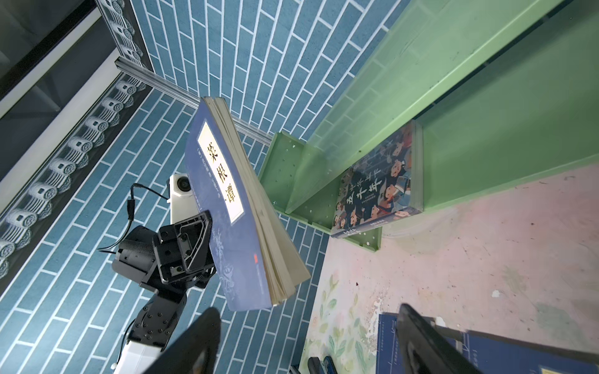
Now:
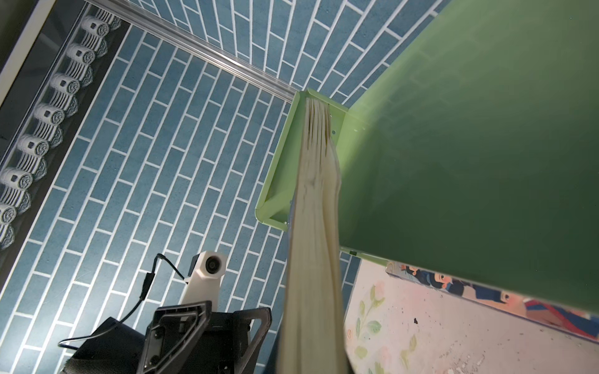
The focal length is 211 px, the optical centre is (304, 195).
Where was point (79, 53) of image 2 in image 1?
[111, 104]
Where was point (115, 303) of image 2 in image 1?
[112, 300]
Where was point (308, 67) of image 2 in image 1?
[281, 122]
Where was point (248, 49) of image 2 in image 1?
[239, 109]
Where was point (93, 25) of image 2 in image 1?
[124, 87]
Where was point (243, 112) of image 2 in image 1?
hidden
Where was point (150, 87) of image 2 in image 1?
[162, 129]
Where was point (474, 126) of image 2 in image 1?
[338, 136]
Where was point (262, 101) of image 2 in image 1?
[247, 143]
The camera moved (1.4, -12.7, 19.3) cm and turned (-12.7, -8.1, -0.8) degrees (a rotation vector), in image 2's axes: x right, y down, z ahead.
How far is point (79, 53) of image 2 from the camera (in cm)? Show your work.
In image 1: (111, 104)
Lens distortion: small, but non-square pixels can throw off triangulation
Depth by eye: about 53.5 cm
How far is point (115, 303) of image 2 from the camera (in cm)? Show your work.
In image 1: (112, 300)
Lens distortion: small, but non-square pixels can throw off triangulation
Depth by eye: about 52.9 cm
